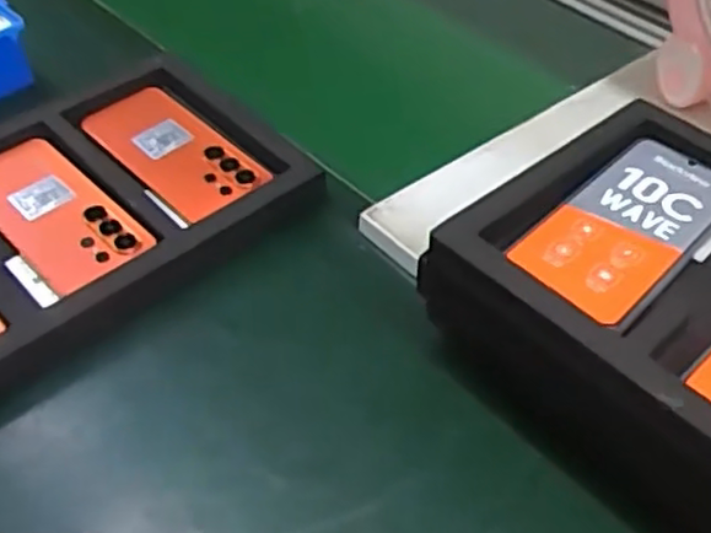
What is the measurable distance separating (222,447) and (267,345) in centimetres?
8.2

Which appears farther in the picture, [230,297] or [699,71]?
[699,71]

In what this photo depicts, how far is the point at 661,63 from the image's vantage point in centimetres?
74.9

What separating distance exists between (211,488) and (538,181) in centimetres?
27.2

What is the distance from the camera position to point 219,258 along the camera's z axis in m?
0.580

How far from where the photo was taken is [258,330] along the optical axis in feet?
1.844

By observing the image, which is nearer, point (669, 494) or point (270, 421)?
point (669, 494)

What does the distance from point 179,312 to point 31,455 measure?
0.133m

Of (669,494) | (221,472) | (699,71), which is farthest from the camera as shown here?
(699,71)

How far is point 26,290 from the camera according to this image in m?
0.560

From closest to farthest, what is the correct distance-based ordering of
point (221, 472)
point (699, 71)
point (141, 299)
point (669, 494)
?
point (669, 494), point (221, 472), point (141, 299), point (699, 71)

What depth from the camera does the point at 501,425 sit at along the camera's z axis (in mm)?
508

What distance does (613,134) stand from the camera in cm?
53.6

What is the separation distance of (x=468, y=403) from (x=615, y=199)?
0.527ft

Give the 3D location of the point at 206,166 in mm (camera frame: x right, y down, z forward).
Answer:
(-119, -80, 643)

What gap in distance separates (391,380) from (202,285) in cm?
15.3

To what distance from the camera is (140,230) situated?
0.589 m

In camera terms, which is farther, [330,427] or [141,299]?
[141,299]

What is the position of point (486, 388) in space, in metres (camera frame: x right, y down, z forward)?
(0.086, 0.080, 0.521)

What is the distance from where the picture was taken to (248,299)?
57.5cm

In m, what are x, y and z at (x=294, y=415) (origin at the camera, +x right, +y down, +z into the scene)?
(-0.039, 0.096, 0.514)

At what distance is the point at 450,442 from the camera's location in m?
0.499

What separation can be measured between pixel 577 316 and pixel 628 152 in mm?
167
